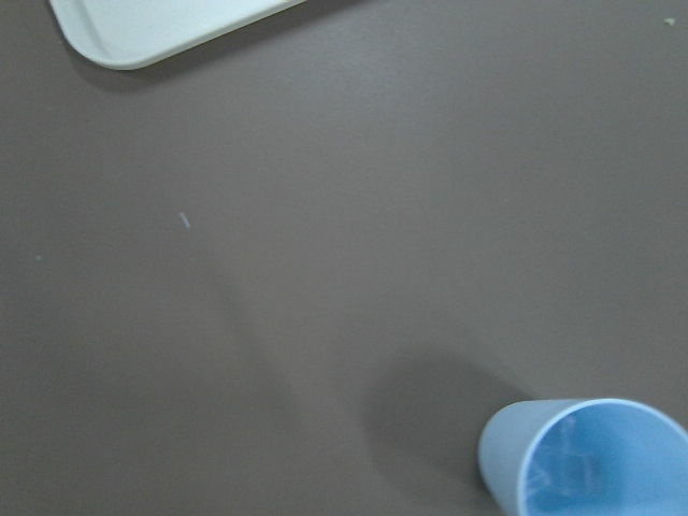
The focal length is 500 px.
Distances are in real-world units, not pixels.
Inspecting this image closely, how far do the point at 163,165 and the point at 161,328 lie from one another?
91 mm

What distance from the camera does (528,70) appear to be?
30.1cm

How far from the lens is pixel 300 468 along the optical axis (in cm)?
26.0

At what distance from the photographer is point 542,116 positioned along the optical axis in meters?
0.297

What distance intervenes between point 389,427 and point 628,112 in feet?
0.764

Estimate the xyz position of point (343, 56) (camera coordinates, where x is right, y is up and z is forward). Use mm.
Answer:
(-1, 121, 297)

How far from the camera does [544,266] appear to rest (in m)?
0.283

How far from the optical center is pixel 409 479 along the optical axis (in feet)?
0.857

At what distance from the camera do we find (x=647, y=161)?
0.295 metres

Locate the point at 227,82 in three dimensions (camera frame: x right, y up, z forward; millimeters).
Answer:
(-68, 104, 291)

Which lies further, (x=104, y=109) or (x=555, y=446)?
(x=104, y=109)

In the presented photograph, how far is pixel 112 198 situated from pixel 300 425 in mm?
162

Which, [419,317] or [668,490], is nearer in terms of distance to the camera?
[668,490]

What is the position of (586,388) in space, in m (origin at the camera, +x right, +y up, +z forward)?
(0.132, -0.070, 0.273)

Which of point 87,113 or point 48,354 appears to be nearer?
point 48,354

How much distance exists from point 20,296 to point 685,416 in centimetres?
36.6

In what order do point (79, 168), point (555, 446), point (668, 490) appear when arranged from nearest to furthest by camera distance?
1. point (668, 490)
2. point (555, 446)
3. point (79, 168)

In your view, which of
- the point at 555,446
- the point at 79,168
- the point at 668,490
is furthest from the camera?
the point at 79,168

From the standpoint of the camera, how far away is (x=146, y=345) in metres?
0.266

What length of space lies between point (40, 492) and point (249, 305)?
0.141 meters

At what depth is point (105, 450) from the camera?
25.7cm

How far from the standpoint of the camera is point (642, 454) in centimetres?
21.2

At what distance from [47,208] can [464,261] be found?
0.765 ft
